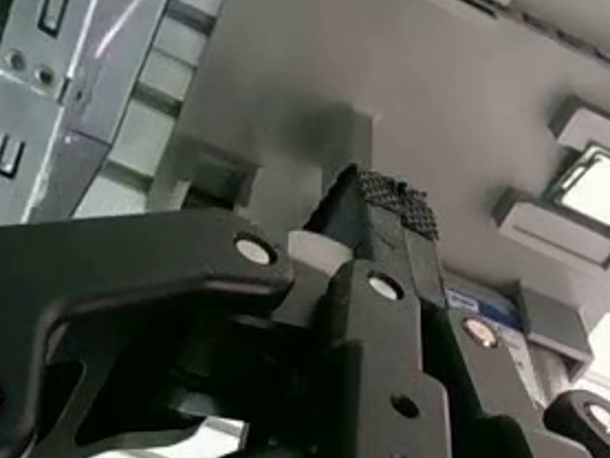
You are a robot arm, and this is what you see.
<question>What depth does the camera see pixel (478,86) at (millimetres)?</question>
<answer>359</answer>
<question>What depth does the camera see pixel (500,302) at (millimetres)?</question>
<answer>394</answer>
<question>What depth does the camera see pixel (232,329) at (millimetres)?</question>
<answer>108</answer>
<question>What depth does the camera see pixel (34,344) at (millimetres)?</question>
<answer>80</answer>
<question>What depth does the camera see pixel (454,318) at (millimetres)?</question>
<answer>128</answer>
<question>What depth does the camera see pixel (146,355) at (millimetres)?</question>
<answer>104</answer>
